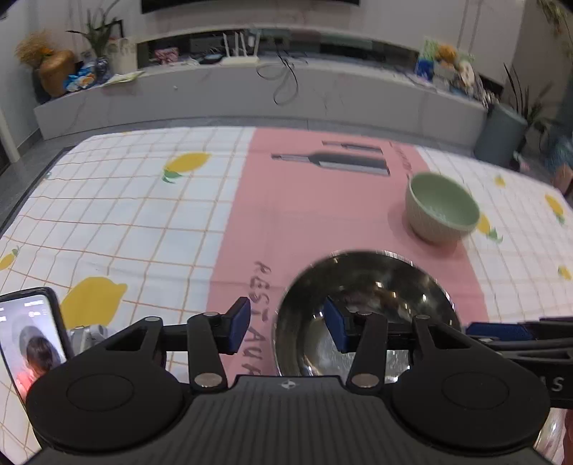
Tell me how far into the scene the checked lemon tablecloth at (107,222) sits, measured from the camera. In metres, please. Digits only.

0.275

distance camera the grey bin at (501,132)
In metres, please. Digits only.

1.029

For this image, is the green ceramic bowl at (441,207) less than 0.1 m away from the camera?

No.

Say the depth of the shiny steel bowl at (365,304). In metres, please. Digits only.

0.190

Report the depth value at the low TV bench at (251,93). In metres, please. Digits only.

1.213

